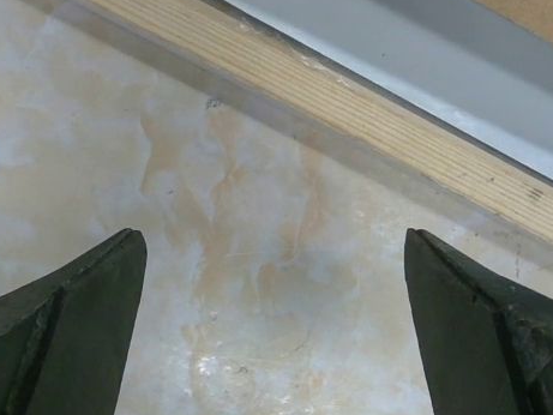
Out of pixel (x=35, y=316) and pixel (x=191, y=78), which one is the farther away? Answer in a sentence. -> Pixel (x=191, y=78) sits farther back.
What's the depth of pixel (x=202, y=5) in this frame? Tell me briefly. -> About 172mm.
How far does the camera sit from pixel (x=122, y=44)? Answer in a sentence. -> It's roughly 182mm from the lens.
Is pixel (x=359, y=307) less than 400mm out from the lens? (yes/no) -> Yes.
